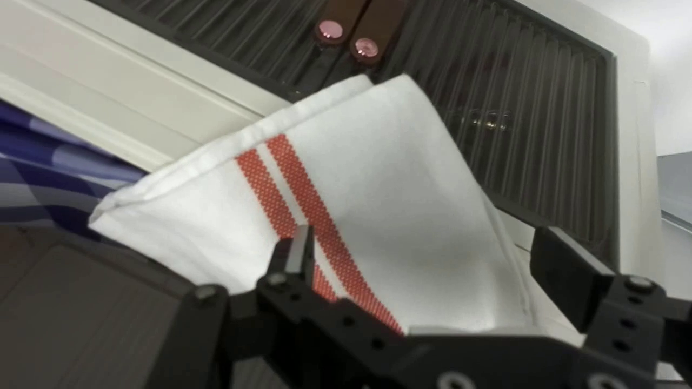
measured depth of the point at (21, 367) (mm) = 375
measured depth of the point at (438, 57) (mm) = 274
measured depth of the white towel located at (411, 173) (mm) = 194
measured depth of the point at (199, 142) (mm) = 190
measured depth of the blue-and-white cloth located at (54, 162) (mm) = 207
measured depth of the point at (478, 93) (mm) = 269
